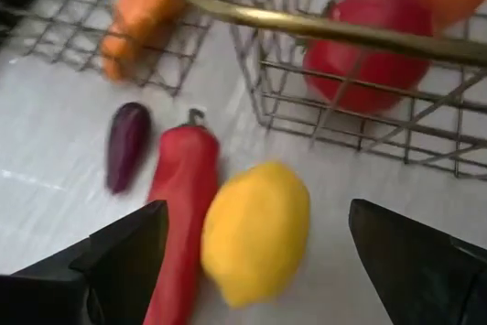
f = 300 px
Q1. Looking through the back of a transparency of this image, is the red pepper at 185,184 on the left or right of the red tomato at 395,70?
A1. right

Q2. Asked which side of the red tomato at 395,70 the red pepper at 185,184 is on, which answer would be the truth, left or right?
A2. left

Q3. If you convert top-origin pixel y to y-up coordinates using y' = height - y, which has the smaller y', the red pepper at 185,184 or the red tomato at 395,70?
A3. the red pepper

